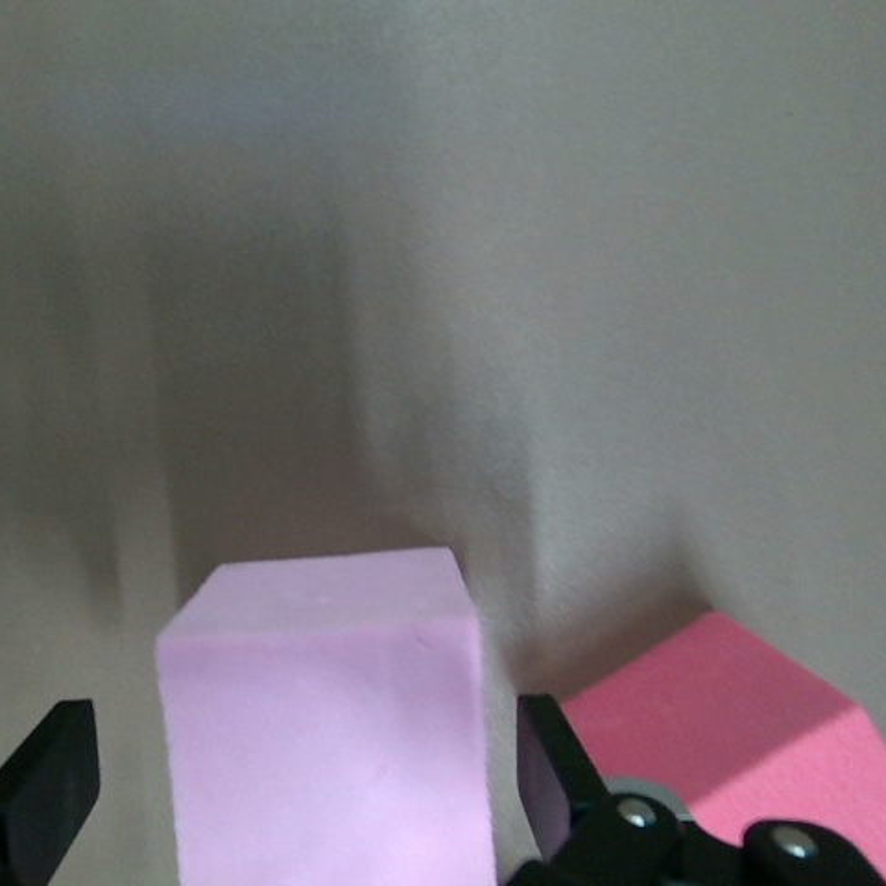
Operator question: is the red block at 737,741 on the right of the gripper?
Yes

